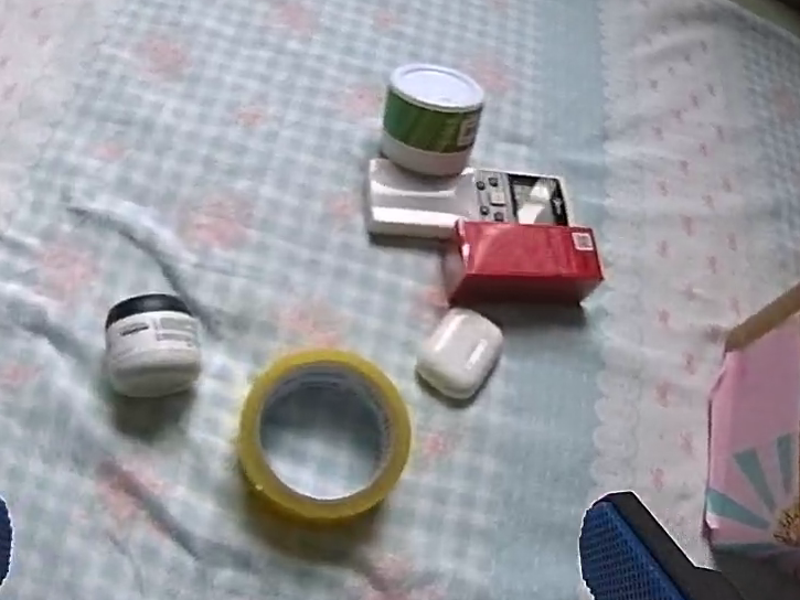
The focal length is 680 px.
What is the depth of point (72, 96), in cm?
49.1
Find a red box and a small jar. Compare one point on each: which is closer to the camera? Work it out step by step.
Red box: at (491, 260), depth ~ 42.5 cm
Small jar: at (153, 330), depth ~ 37.4 cm
Depths: 37.4 < 42.5
Closer: small jar
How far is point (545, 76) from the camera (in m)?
0.544
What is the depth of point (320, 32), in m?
0.537
